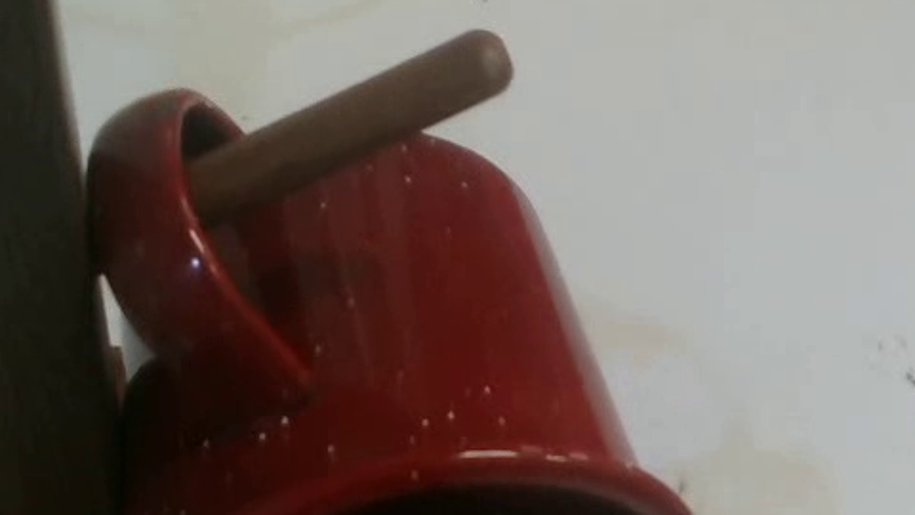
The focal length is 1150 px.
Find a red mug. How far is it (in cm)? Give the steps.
Location: (370, 380)
Endpoints: (126, 435), (624, 435)
Size in the image = 624 - 126 = 498 px
True size ≈ 7.9 cm
Depth = focal length × true size / size in the image = 1150 × 7.9 / 498 = 18.2 cm
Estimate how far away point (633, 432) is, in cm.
33.3
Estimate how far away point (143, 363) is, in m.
0.181
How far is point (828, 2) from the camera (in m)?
0.491
